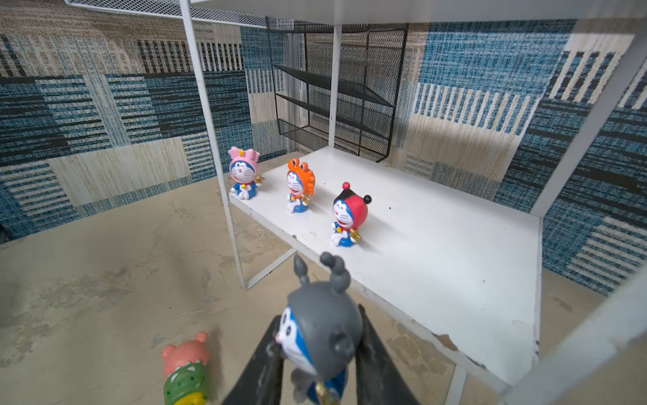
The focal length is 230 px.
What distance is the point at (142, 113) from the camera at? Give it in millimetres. 544 mm or so.
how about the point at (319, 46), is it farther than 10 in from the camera Yes
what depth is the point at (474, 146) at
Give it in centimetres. Somewhere near 46.8 cm.
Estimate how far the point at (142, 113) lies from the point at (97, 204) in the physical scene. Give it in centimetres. Roughly 23.7 cm in a straight line.
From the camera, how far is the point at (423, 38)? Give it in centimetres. 46.6 cm from the camera.
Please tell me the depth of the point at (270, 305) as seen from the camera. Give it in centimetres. Its depth is about 33.5 cm.
